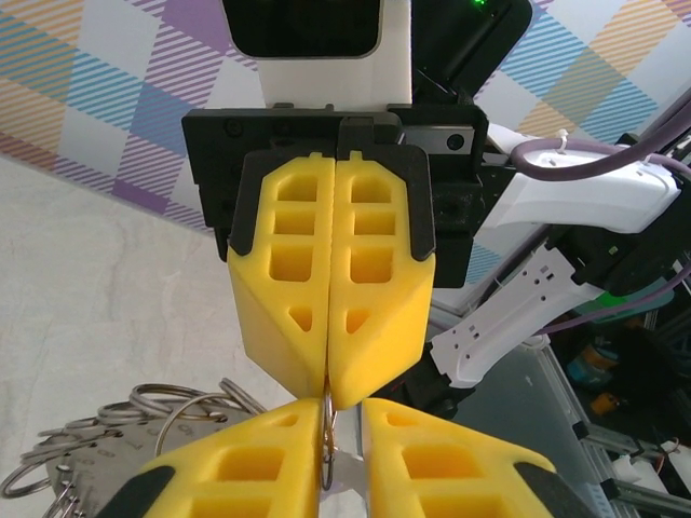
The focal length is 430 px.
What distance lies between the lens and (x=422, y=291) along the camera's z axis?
3.90 inches

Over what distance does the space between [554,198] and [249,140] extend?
0.25 metres

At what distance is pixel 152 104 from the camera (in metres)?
0.62

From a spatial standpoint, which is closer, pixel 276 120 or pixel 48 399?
pixel 276 120

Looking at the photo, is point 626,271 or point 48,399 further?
point 48,399

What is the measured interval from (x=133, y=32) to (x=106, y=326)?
1.259ft

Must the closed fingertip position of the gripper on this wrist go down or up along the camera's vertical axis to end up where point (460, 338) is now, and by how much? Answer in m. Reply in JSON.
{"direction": "down", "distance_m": 0.059}

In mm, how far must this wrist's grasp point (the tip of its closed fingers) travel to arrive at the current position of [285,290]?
31

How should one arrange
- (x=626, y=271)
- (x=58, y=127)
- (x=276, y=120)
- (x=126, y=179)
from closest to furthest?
(x=276, y=120), (x=626, y=271), (x=58, y=127), (x=126, y=179)

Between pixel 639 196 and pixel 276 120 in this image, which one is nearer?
pixel 276 120

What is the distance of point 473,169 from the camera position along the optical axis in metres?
0.15

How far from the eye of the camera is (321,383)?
0.09 m

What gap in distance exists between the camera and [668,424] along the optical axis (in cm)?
257.5

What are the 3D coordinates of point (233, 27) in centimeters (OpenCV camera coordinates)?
(-2.8, -6.3, 11.3)

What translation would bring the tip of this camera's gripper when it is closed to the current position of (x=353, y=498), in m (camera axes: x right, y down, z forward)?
(0.016, 0.247, 0.407)

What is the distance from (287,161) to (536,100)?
0.66m

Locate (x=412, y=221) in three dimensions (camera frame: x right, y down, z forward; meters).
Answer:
(0.018, -0.010, 0.106)

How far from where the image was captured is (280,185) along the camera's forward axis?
0.11 meters

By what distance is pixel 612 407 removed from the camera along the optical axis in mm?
2481

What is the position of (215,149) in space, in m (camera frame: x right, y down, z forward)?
(-0.040, -0.036, 0.138)

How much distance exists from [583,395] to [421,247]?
9.840 feet

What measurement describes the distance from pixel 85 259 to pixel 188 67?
0.29 m

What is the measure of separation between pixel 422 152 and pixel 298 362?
0.223ft

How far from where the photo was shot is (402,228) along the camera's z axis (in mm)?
105

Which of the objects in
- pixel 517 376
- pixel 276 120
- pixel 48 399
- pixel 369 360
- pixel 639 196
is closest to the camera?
pixel 369 360

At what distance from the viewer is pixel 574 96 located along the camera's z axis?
0.65 meters

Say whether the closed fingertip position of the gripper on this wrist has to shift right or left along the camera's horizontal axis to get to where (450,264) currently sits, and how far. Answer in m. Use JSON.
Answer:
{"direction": "right", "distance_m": 0.042}
